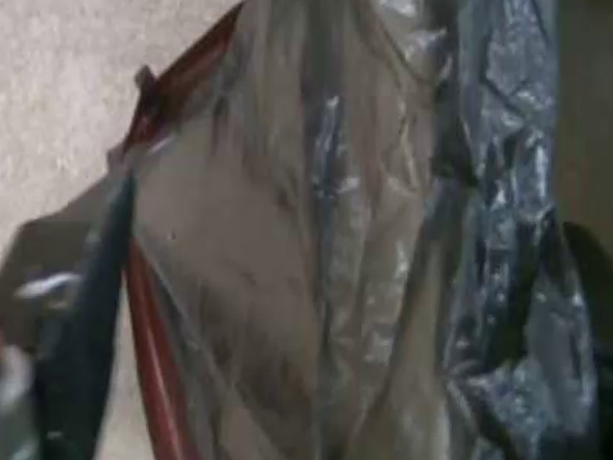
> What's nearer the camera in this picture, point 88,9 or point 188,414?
point 188,414
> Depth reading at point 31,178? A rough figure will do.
0.25 m
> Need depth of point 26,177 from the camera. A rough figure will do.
0.25 m
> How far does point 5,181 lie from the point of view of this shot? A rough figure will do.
0.25 m
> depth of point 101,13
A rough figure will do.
0.28 m
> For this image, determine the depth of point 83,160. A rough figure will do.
0.27 m
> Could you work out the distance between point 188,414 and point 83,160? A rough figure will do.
0.14 m
